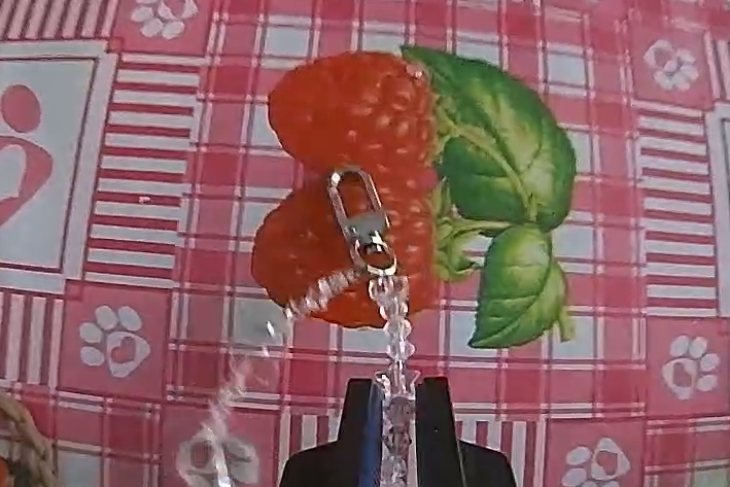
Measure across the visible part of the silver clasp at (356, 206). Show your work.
Physical size: about 3.0 cm
Opposite edges: (341, 168), (384, 276)
Apparent size = sqrt((384 - 341)^2 + (276 - 168)^2) = 116 px
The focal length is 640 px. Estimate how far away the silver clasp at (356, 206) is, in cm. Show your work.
Distance = focal length * physical size / apparent size = 640 * 3.0 / 116 = 16.6 cm
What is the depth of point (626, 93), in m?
0.18
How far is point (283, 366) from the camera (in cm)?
15.3
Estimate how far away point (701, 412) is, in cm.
16.2
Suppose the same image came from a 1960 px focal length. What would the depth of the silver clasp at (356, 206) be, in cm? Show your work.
Distance = focal length * physical size / apparent size = 1960 * 3.0 / 116 = 50.7 cm
